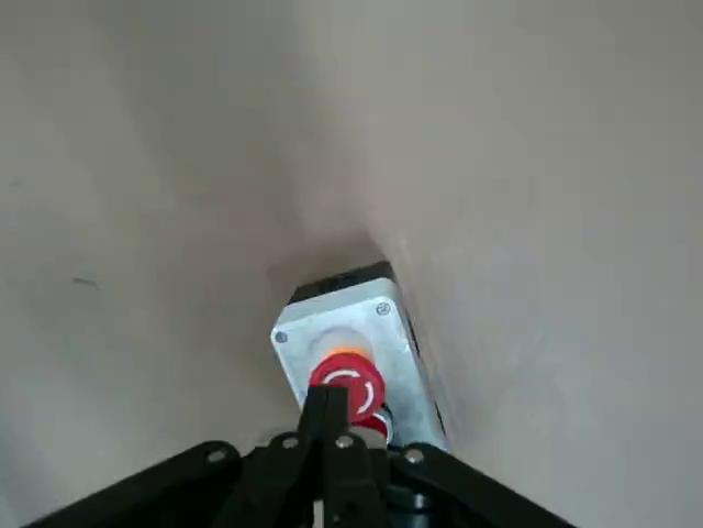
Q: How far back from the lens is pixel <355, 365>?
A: ~0.211 meters
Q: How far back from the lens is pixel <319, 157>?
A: ~0.263 meters
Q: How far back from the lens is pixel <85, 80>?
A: ~0.257 meters
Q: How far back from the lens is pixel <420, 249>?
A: ~0.277 meters
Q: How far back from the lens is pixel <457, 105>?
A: ~0.248 meters
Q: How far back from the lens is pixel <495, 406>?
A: ~0.310 meters
